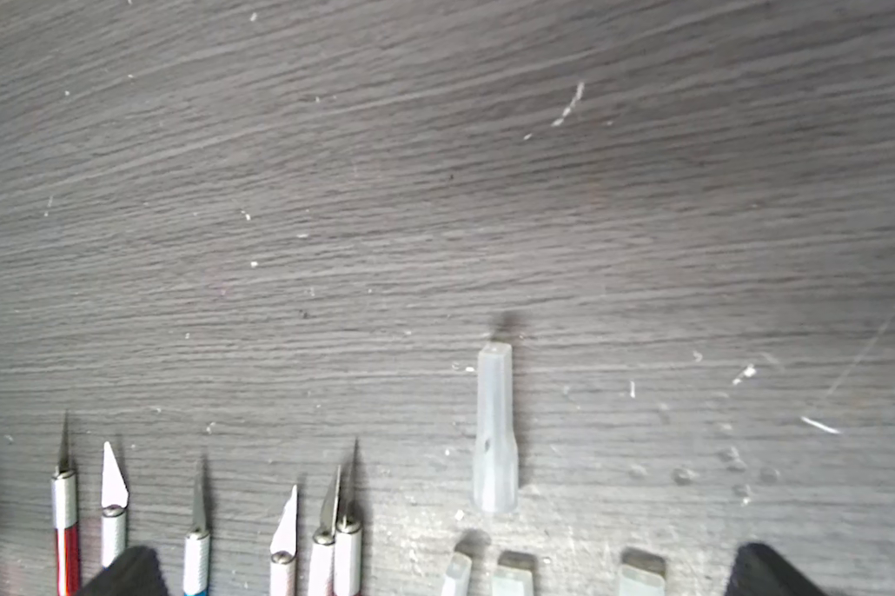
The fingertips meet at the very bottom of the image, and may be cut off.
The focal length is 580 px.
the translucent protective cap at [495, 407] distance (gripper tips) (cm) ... 6
